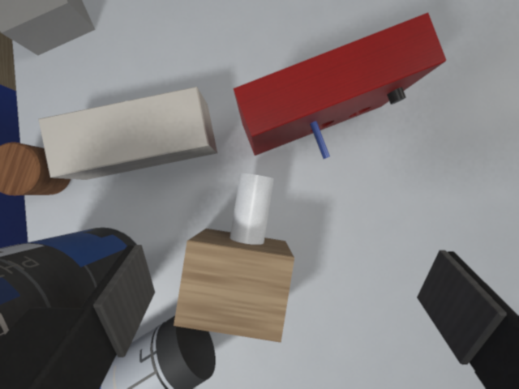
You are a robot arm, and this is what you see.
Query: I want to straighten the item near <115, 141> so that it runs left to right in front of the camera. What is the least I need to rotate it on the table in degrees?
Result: 11°.
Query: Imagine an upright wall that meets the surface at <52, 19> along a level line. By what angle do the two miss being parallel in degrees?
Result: 0°.
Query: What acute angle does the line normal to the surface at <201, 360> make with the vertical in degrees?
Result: 90°.
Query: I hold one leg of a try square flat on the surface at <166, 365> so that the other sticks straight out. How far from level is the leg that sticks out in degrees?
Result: 75°.
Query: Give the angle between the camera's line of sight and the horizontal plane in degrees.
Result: 90°.
